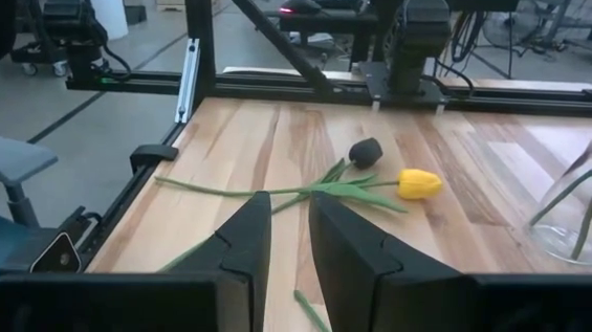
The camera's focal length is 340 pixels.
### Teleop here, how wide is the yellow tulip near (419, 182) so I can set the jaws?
4.6 cm.

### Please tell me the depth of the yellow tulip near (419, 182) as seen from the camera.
36.7 cm.

